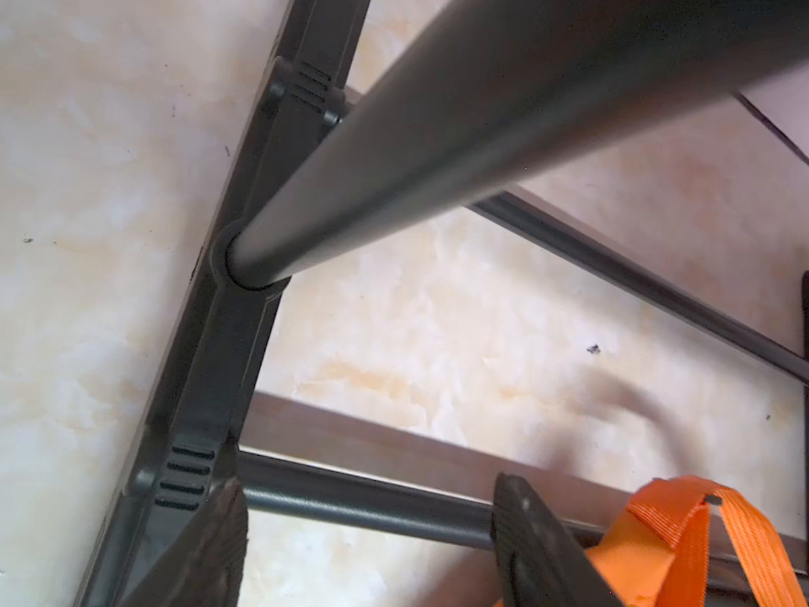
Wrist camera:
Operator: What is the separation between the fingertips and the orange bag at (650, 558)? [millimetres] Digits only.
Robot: 216
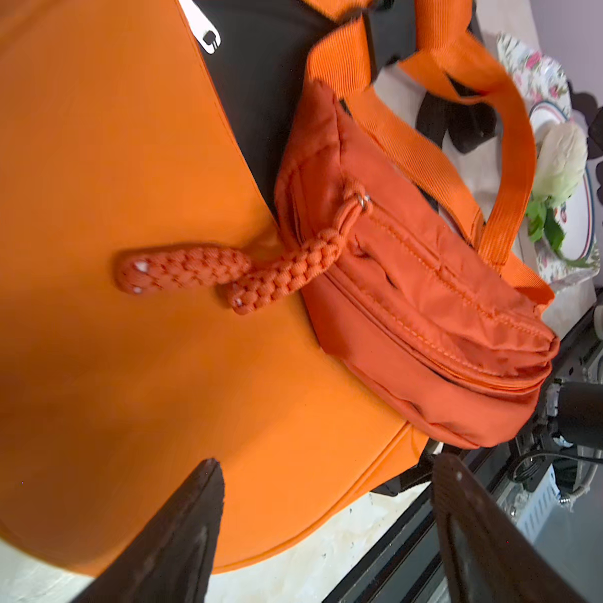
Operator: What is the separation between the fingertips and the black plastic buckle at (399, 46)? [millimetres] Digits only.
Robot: 241
